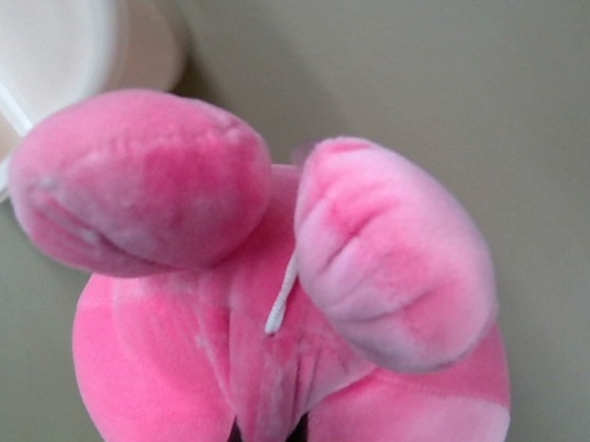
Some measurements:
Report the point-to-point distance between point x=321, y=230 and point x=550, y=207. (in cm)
29.7
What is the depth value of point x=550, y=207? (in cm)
36.6
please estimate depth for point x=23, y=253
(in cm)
50.3
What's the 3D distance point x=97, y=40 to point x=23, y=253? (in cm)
32.6
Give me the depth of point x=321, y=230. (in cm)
13.2
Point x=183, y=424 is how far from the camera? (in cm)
15.3
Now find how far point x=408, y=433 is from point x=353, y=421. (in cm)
1.6
